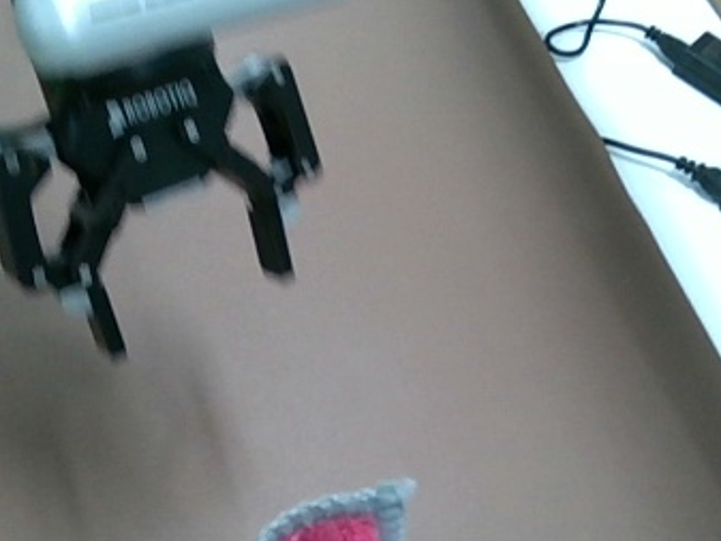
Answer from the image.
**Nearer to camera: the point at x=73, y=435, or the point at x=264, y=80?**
the point at x=264, y=80

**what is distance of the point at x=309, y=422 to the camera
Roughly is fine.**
~58cm

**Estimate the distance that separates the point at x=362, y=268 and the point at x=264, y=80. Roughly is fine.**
~30cm

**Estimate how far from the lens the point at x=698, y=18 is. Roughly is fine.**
~89cm

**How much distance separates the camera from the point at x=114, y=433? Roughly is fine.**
~55cm

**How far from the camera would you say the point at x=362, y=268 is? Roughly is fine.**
~65cm

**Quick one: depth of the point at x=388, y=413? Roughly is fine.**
~59cm

